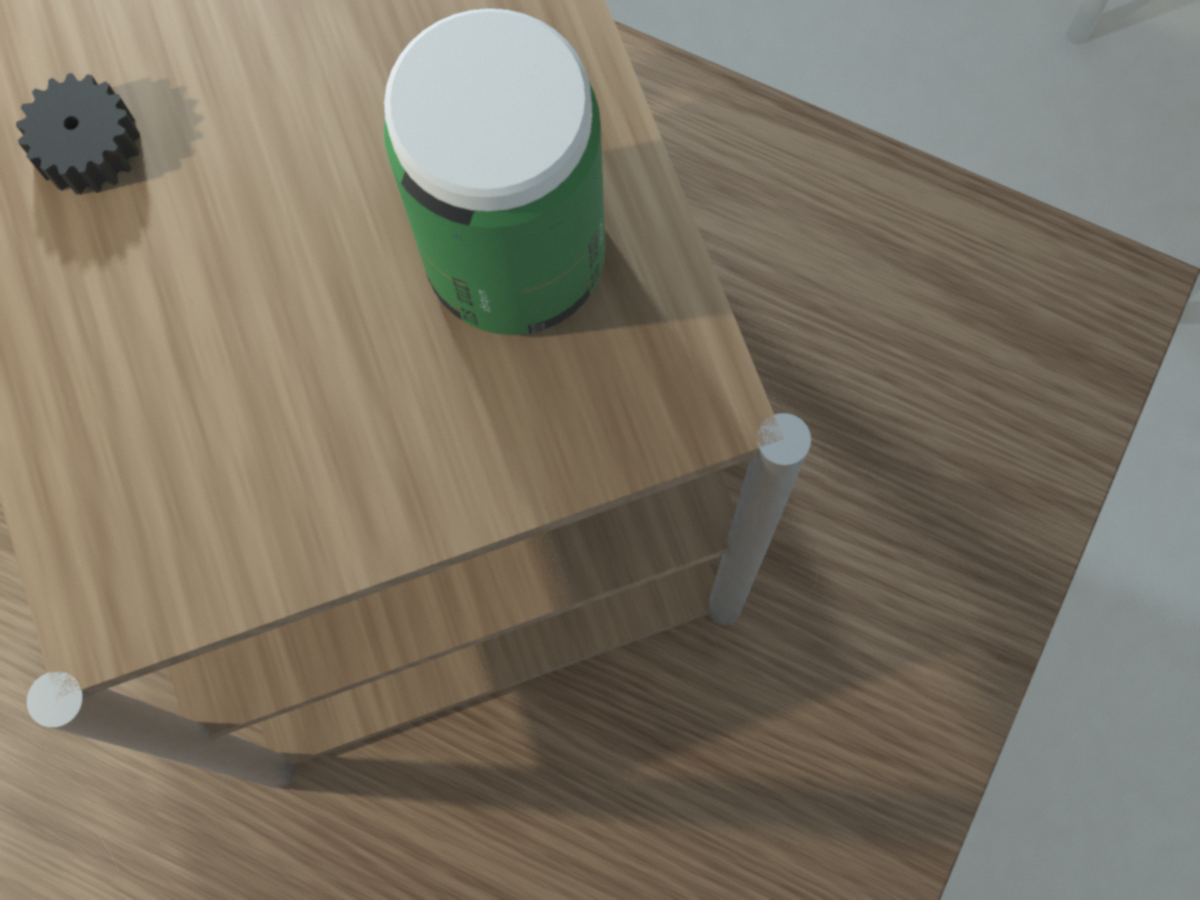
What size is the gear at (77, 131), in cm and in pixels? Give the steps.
True size ≈ 4.6 cm
Edge pixels: (47, 88), (114, 185)
Apparent size = √((114 - 47)² + (185 - 88)²) = 118 px
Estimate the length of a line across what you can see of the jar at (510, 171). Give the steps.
True size ≈ 7.0 cm
Edge pixels: (394, 175), (602, 168)
Apparent size = √((602 - 394)² + (175 - 168)²) = 208 px
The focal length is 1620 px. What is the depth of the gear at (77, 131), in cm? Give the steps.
Depth = focal length × true size / apparent size = 1620 × 4.6 / 118 = 63.2 cm
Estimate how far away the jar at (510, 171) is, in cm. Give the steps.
Depth = focal length × true size / apparent size = 1620 × 7.0 / 208 = 54.5 cm
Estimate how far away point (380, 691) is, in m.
0.999
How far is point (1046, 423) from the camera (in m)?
1.050
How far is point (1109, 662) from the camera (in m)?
1.849
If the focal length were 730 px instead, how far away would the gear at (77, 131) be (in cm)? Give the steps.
Depth = focal length × true size / apparent size = 730 × 4.6 / 118 = 28.5 cm
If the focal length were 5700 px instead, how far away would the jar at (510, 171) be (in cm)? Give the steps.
Depth = focal length × true size / apparent size = 5700 × 7.0 / 208 = 191.8 cm
